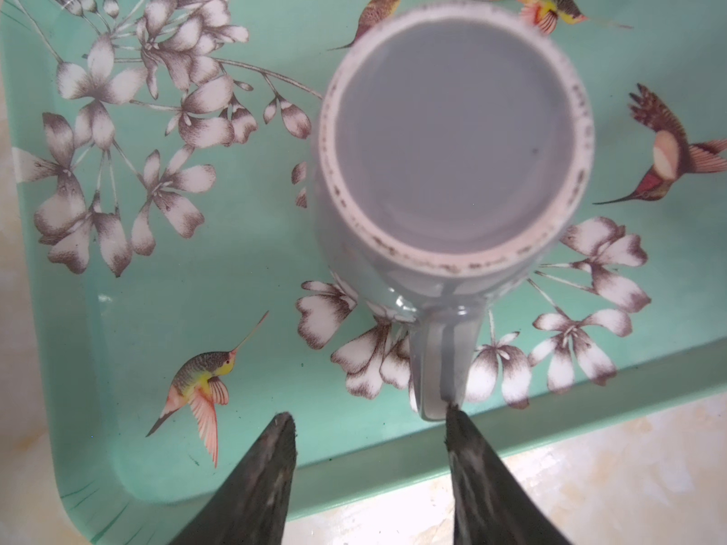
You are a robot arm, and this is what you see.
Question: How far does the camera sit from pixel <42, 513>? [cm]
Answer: 16.7 cm

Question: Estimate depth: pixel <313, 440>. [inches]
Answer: 6.2 in

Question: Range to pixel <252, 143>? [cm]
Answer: 17.0 cm

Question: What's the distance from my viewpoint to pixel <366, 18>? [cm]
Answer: 17.1 cm

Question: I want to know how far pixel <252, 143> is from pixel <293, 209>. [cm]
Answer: 4.3 cm

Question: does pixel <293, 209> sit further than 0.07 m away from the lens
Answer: yes

